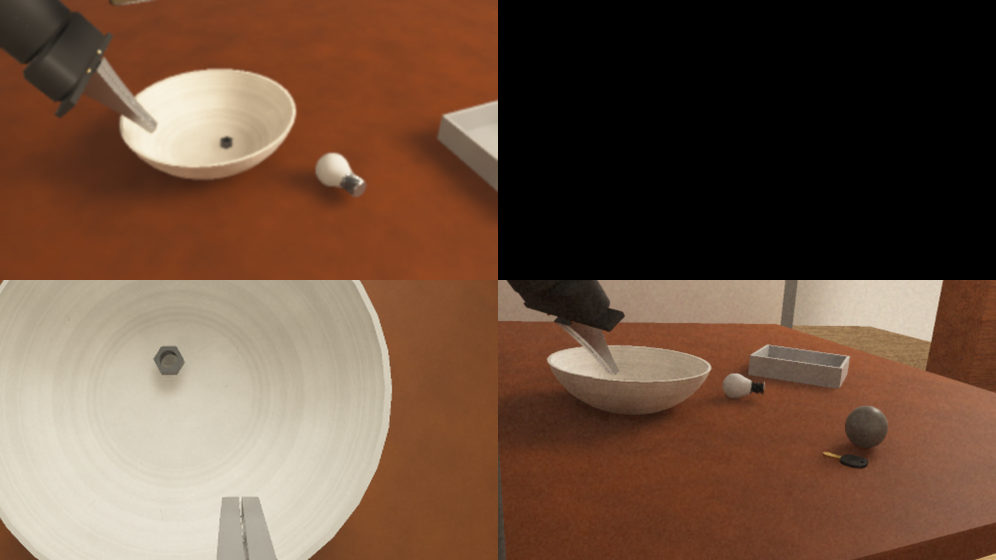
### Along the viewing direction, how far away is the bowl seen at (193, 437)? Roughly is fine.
~7 in

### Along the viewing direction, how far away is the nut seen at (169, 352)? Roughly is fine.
~7 in

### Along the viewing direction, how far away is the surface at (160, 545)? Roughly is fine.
~6 in

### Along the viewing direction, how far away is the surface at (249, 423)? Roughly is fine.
~7 in

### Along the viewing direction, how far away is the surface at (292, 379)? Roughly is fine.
~7 in

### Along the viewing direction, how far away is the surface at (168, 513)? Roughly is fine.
~6 in

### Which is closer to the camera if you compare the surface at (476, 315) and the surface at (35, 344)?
The surface at (35, 344)

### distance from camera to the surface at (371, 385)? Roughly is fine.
~6 in

